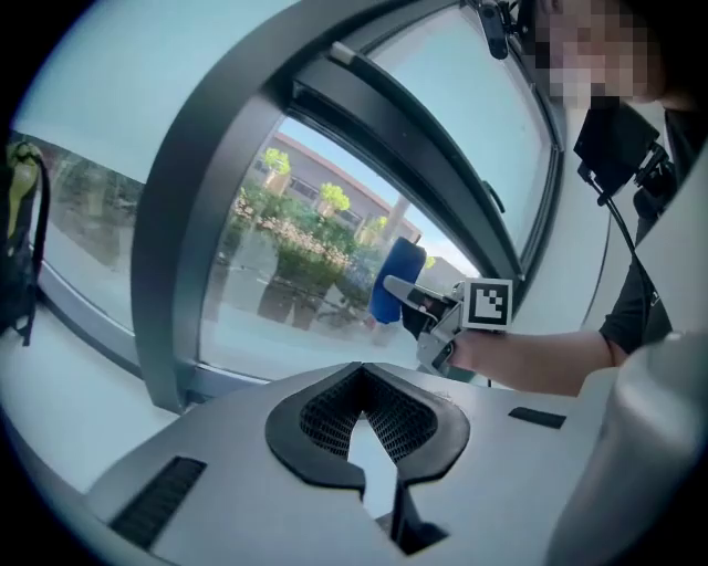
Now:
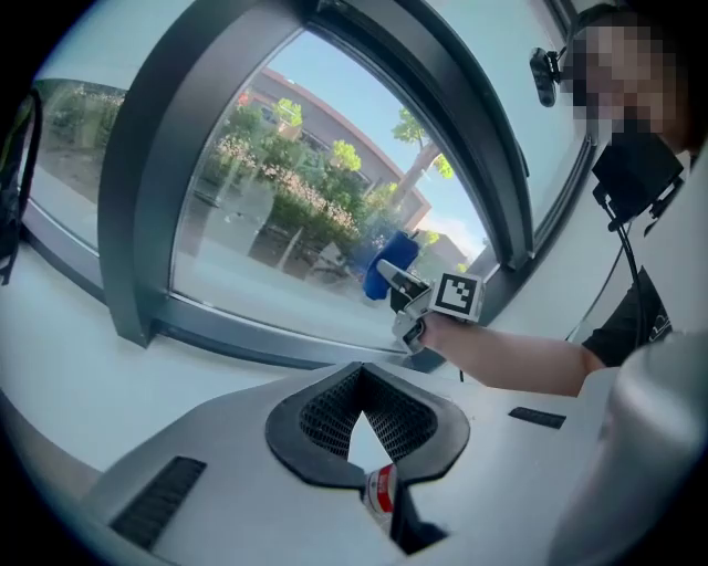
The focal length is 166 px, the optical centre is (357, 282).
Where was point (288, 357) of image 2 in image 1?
hidden
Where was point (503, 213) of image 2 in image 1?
[487, 254]
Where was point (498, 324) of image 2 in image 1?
hidden
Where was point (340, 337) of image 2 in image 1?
hidden
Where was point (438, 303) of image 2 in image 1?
moved
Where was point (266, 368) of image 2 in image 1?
hidden
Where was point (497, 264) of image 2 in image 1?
hidden
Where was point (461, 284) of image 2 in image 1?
moved
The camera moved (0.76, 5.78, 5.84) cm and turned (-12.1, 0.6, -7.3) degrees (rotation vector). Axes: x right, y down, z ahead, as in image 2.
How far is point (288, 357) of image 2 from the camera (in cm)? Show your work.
Match in image 1: hidden, so can't triangulate
Estimated depth ≈ 37.4 cm
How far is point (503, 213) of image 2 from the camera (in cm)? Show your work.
Match in image 1: (487, 254)
Lens distortion: too large to triangulate
Estimated depth ≈ 31.3 cm
